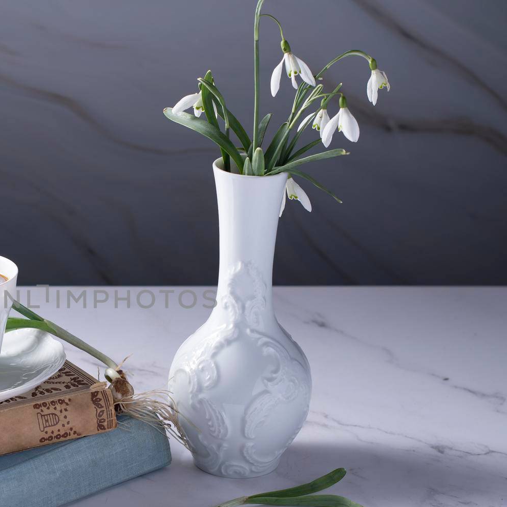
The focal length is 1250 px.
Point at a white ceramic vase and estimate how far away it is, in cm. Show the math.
Location: (243, 346)
Opposite edges: (237, 476), (250, 176)
Span in pixels = sqrt((250 - 237)^2 + (476 - 176)^2) = 300 px
Actual span: about 17.3 cm
Distance = focal length * actual span / span in pixels = 1250 * 17.3 / 300 = 72.1 cm
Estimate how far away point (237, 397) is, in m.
0.712
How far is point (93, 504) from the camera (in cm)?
72.0
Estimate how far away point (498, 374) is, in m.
0.898
